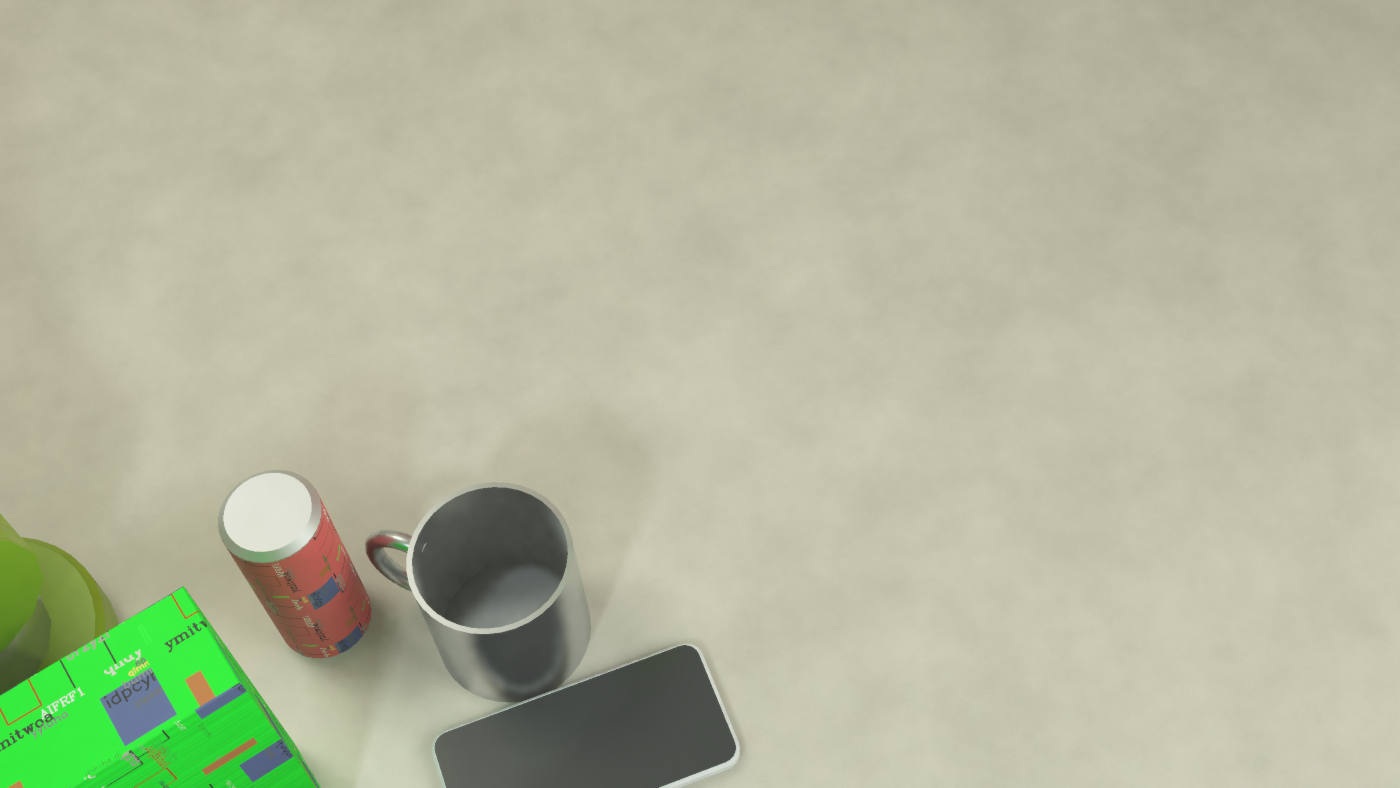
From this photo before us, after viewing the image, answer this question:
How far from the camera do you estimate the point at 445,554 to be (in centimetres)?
96.0

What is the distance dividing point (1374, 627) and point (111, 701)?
66.7cm

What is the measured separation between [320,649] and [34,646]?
0.15 m

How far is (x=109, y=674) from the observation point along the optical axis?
76.0 centimetres

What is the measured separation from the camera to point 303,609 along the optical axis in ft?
3.03

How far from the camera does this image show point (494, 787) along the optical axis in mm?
933

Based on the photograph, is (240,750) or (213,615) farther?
(213,615)

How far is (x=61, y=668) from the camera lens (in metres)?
0.76

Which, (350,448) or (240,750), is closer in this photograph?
(240,750)

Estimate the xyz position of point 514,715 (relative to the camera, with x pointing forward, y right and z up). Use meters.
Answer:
(0.953, -0.102, -0.177)

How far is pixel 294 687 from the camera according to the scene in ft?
3.20

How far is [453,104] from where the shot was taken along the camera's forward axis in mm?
1192

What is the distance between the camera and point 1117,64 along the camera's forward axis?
3.891ft

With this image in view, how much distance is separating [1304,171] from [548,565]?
556 mm

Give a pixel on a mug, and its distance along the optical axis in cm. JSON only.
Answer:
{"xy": [495, 583], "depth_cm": 100.0}

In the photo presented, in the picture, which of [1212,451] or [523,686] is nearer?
[523,686]

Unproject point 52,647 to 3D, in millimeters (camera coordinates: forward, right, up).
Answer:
(957, -357, -140)

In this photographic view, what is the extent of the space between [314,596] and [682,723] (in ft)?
0.69
